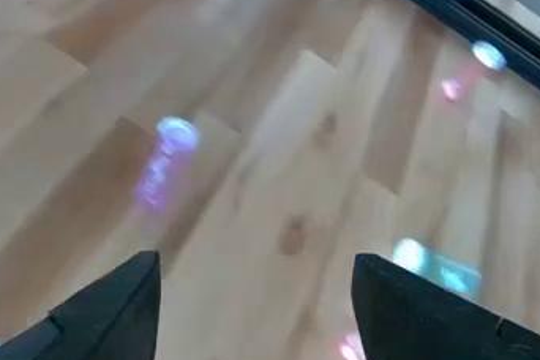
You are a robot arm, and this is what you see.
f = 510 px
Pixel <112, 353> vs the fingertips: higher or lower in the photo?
lower

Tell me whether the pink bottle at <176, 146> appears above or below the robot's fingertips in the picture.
above

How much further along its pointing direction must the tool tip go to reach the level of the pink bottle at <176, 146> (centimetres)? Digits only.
25.3

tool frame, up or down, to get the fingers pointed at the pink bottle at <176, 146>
down

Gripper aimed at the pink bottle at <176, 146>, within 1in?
no

